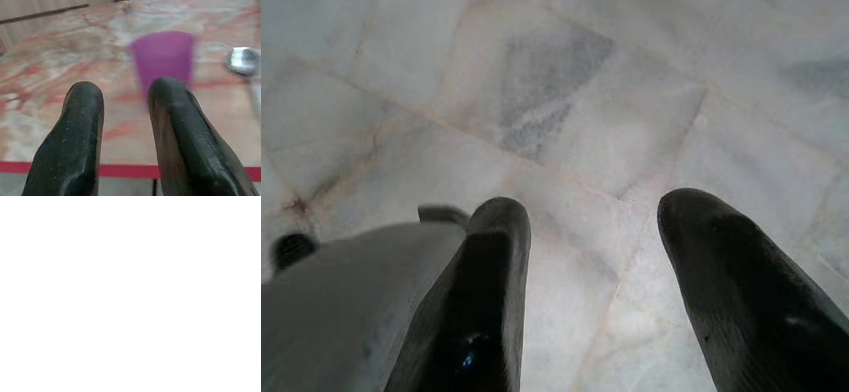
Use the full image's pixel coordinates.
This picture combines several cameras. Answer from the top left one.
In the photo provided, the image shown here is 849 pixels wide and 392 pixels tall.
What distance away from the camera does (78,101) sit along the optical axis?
0.277 ft

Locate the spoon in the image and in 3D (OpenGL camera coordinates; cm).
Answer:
(245,60), at (15.4, 5.2, -34.5)

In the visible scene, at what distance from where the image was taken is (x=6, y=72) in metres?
0.504

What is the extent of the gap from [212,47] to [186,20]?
0.625ft

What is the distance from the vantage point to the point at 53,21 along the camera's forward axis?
2.823 ft

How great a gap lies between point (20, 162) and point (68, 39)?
441 mm

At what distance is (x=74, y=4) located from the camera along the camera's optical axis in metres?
1.130

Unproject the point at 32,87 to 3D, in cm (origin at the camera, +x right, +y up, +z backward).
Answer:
(-17.0, 1.8, -41.7)

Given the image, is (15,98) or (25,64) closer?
(15,98)

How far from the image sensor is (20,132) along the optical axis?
12.07 inches

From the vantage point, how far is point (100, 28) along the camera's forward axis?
0.675 metres

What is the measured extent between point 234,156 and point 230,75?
30.0 centimetres

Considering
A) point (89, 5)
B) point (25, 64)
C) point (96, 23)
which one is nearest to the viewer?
point (25, 64)

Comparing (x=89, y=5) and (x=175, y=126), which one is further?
(x=89, y=5)

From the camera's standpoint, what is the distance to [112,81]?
383mm

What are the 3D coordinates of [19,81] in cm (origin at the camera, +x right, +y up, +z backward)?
(-20.7, 2.9, -44.5)

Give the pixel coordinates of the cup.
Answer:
(162, 56)

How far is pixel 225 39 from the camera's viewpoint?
17.97 inches

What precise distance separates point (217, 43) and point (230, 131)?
243 mm
